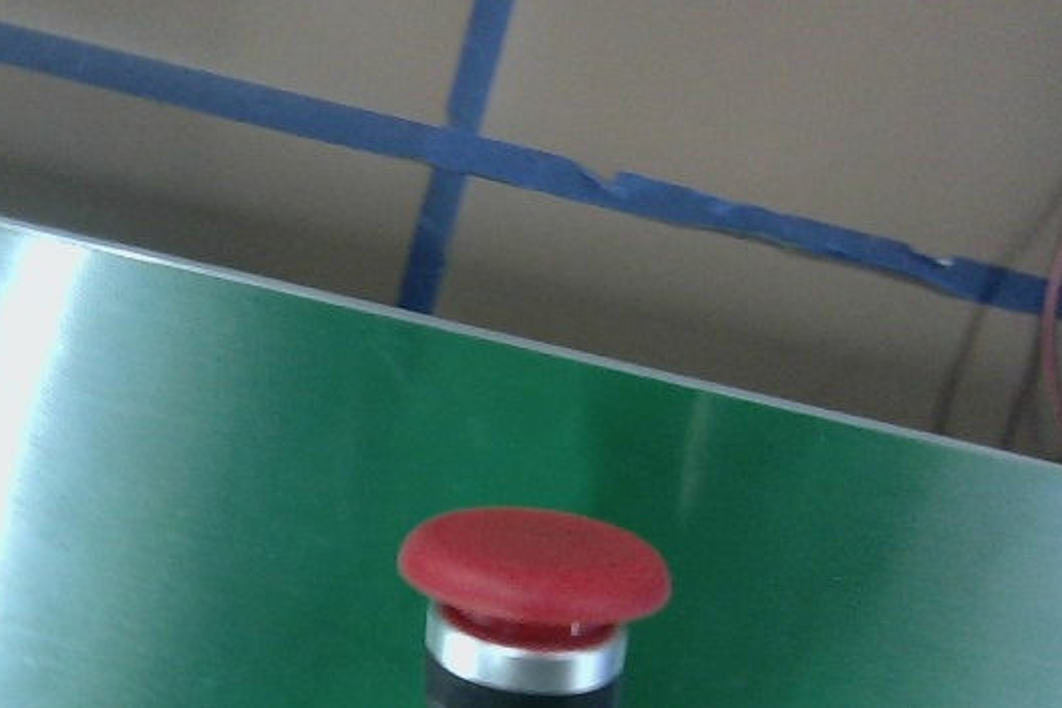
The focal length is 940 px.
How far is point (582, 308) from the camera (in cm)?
25.0
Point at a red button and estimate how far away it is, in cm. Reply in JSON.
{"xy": [532, 580], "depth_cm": 13.7}
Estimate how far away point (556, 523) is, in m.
0.159
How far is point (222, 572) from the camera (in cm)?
19.7
